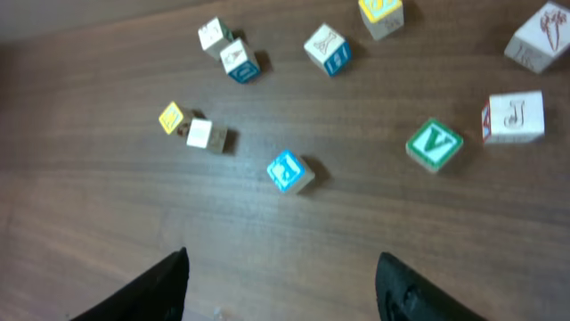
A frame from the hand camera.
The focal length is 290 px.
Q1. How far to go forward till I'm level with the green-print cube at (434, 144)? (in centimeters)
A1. 13.1 cm or so.

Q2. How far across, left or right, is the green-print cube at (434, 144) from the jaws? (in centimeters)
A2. 11.4 cm to the right, approximately.

